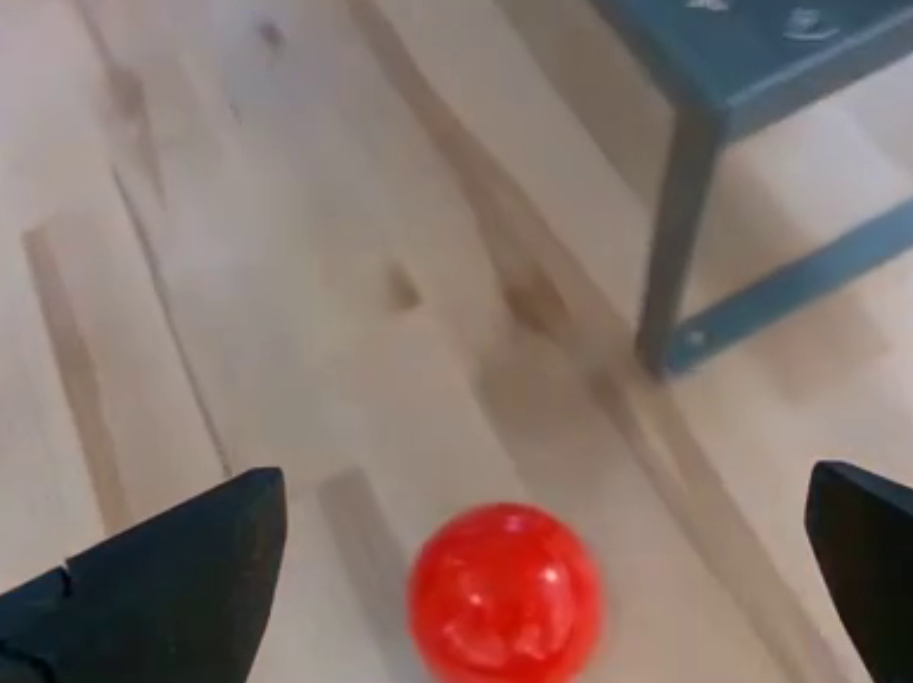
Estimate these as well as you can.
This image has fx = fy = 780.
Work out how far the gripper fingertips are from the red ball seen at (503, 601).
approx 3.8 inches
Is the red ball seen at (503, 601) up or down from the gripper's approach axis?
down
